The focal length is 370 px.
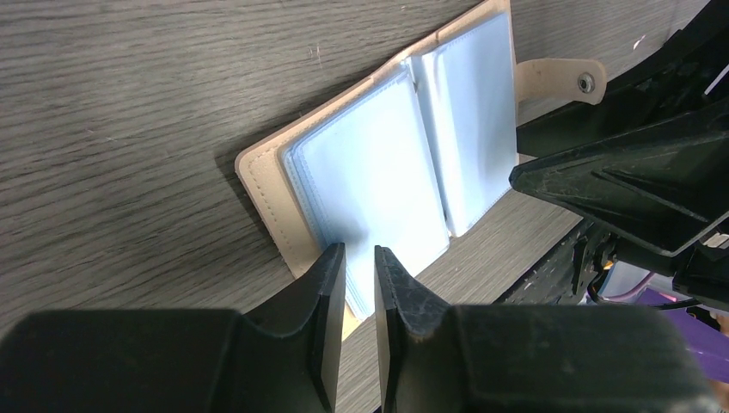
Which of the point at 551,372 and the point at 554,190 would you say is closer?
the point at 551,372

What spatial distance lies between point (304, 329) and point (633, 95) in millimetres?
203

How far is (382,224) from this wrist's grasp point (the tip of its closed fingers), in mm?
19

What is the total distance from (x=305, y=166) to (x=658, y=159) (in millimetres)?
150

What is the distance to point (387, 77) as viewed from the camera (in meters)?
0.143

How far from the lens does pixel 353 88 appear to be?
0.135 m

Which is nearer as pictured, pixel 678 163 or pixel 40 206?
pixel 40 206

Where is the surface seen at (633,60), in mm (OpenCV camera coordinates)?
(240, -131, 327)

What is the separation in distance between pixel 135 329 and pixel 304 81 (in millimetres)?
108

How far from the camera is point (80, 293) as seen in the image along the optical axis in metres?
0.100

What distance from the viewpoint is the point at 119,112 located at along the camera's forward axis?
3.73 inches

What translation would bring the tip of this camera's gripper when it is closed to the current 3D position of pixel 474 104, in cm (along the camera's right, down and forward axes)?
(5.6, -6.7, 2.7)

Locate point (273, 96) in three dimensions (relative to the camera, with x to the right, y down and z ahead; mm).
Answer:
(-29, -36, 121)

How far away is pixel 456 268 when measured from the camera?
229 mm

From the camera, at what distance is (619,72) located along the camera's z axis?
31.5 centimetres

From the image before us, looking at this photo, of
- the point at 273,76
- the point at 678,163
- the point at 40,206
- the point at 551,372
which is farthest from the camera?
the point at 678,163

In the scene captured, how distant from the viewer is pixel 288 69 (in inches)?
4.77

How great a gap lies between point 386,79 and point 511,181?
0.086 meters

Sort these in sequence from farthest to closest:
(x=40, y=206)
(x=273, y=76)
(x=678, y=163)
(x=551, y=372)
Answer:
(x=678, y=163), (x=273, y=76), (x=40, y=206), (x=551, y=372)

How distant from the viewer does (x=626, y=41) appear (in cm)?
30.5

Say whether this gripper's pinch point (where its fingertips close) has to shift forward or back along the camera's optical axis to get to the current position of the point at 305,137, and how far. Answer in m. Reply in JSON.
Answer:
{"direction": "back", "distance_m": 0.027}

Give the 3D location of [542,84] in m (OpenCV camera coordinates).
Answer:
(0.095, -0.065, 0.197)

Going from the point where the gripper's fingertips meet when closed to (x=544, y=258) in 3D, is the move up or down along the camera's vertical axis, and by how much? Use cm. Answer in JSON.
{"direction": "down", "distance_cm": 2.7}

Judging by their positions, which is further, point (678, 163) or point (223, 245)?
point (678, 163)

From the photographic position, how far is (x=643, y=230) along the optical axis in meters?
0.177

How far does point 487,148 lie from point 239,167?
131 millimetres

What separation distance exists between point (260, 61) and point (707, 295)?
1.449 ft
